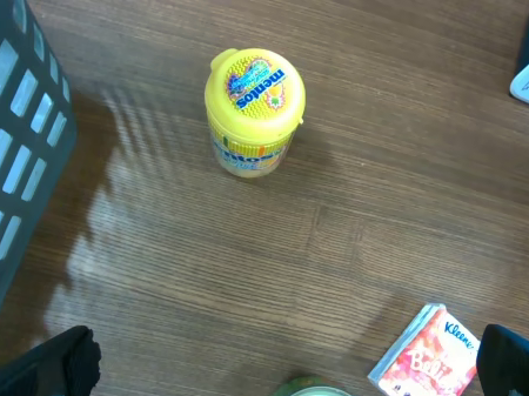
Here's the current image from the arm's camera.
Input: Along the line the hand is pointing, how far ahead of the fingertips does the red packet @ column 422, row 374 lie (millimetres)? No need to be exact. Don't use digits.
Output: one hundred ten millimetres
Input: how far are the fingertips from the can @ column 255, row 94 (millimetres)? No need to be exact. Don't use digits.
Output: one hundred fifty millimetres
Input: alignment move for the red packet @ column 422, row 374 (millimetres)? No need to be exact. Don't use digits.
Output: right by ninety-one millimetres, then down by one hundred thirty-seven millimetres
